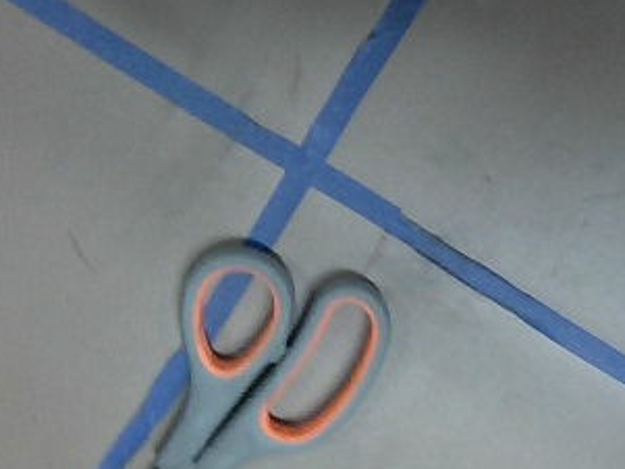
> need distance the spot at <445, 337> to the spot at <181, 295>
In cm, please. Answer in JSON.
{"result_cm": 9.8}
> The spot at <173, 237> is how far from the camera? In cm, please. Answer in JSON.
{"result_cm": 34.5}
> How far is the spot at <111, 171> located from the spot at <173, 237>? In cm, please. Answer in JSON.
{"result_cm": 3.1}
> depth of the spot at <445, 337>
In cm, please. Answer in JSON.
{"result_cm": 35.3}
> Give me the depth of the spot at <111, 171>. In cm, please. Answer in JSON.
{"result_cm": 34.0}
